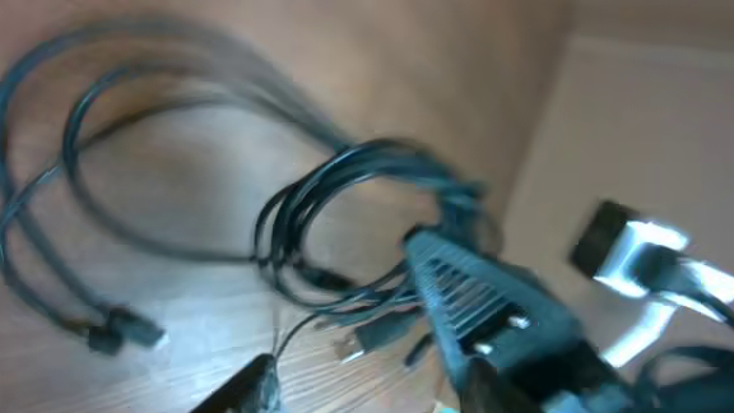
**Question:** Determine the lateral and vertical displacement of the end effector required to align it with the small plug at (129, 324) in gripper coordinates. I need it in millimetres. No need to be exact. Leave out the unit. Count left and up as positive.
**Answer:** 126, -64

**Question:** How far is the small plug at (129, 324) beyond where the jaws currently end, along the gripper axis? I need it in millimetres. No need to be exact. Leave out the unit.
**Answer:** 97

